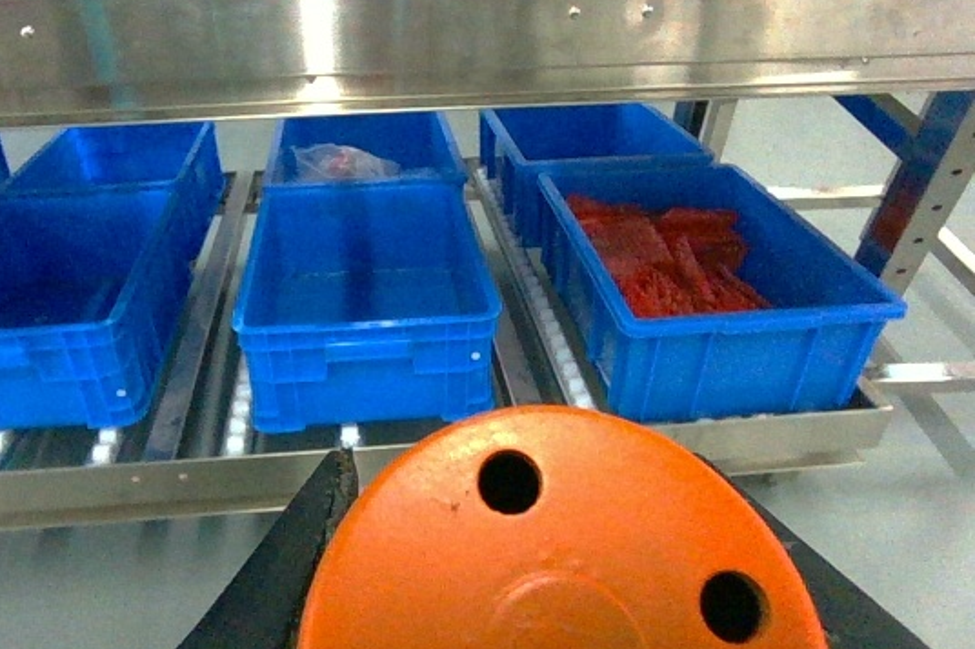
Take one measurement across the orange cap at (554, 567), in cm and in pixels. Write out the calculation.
True size ≈ 4.3 cm
Opposite edges: (317, 567), (795, 567)
Apparent size = 795 - 317 = 478 px
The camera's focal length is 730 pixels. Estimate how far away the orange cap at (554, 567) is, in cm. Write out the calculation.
Distance from the camera = focal length · true size / apparent size = 730 · 4.3 / 478 = 6.6 cm
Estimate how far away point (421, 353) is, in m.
0.895
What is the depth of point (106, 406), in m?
0.942
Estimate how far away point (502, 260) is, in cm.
139.3
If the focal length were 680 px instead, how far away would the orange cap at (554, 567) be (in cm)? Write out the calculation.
Distance from the camera = focal length · true size / apparent size = 680 · 4.3 / 478 = 6.1 cm
